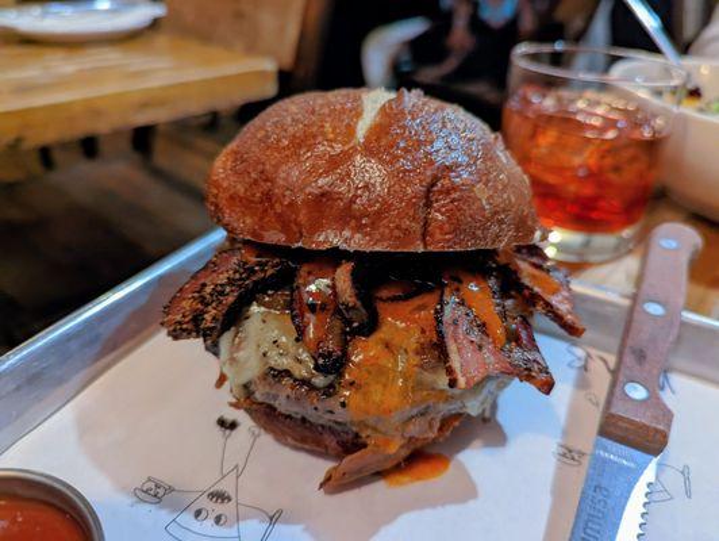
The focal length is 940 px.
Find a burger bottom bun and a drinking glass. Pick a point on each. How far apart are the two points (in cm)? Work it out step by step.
Burger bottom bun: at (341, 444), depth ≈ 31.9 cm
Drinking glass: at (588, 139), depth ≈ 41.5 cm
Gap in the image plane ≈ 15.8 cm
Depth gap = 41.5 - 31.9 = 9.6 cm
Distance = sqrt(gap in the image plane^2 + depth gap^2) = sqrt(15.8^2 + 9.6^2) = 18.5 cm
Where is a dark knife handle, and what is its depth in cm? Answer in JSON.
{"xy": [650, 342], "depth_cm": 34.2}
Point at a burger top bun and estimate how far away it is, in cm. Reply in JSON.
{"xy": [369, 176], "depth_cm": 30.5}
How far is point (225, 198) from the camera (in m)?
0.33
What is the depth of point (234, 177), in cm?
32.5
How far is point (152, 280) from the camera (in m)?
0.37
